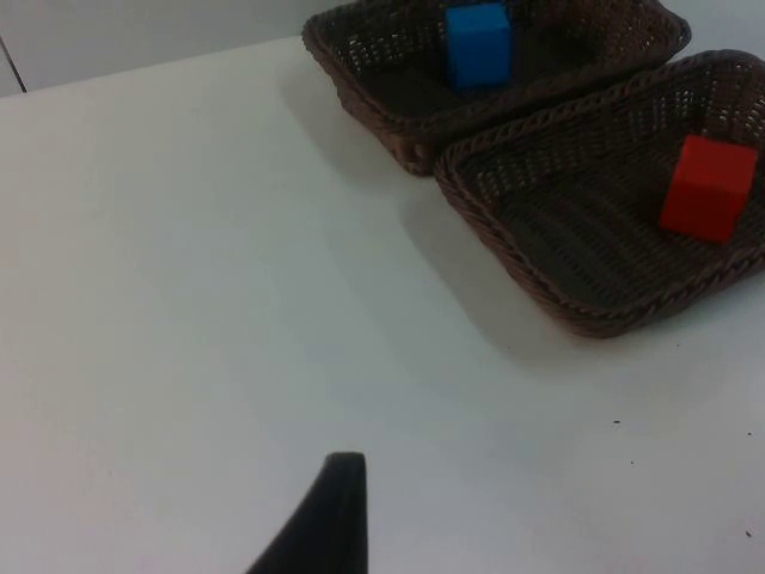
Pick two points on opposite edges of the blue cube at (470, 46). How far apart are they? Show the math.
Physical size: about 5.3 cm
Edge pixels: (447, 48), (510, 44)
Apparent size = sqrt((510 - 447)^2 + (48 - 44)^2) = 63 px
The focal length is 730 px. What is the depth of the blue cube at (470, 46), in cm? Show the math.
Depth = focal length * physical size / apparent size = 730 * 5.3 / 63 = 61.4 cm
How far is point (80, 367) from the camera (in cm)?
48.9
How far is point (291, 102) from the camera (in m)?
0.677
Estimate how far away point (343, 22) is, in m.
0.642
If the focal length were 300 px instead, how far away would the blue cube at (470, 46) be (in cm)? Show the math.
Depth = focal length * physical size / apparent size = 300 * 5.3 / 63 = 25.2 cm
